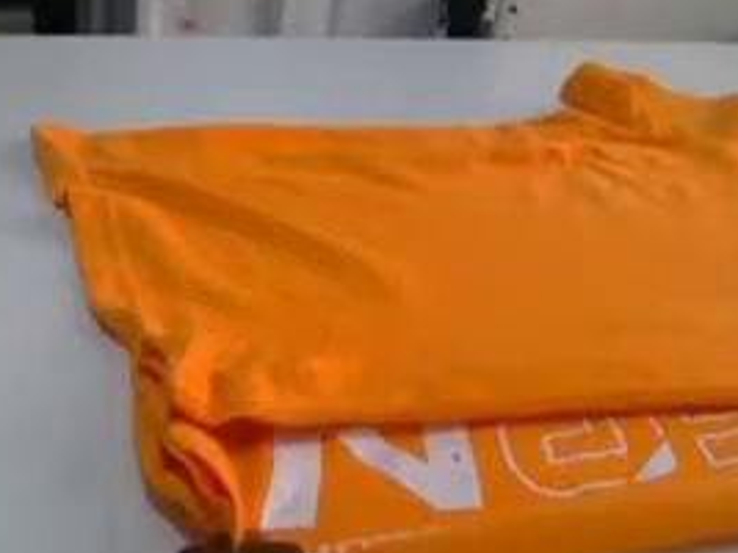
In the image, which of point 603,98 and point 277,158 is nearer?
point 277,158

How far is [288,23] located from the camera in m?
1.66

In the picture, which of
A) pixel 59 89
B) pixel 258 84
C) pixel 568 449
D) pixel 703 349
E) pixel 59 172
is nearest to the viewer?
pixel 568 449

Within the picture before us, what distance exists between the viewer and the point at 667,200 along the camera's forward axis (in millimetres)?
483

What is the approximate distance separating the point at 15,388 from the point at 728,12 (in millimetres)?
2551

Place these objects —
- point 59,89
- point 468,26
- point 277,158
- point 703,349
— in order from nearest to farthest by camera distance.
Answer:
point 703,349
point 277,158
point 59,89
point 468,26

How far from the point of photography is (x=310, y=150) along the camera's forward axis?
467mm

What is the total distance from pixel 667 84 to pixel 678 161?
196 mm

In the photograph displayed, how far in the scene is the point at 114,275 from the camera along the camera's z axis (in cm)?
33.0

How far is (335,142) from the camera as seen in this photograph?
478mm

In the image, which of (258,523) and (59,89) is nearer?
(258,523)

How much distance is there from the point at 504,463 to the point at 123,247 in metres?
0.17

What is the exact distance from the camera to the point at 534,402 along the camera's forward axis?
0.30 metres

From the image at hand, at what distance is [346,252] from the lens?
36.6 cm

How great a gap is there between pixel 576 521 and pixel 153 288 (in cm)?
16.2

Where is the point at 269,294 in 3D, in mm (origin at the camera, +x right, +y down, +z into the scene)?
(-38, 7, 336)

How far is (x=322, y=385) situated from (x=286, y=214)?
122 mm

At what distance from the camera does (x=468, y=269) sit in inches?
15.03

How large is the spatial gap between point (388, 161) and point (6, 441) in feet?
0.88

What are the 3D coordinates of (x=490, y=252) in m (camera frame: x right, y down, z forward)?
(0.049, -0.009, 0.402)

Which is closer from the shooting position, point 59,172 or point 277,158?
point 59,172

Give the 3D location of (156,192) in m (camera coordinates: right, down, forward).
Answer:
(-0.095, -0.038, 0.397)

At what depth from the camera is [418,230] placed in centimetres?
40.8
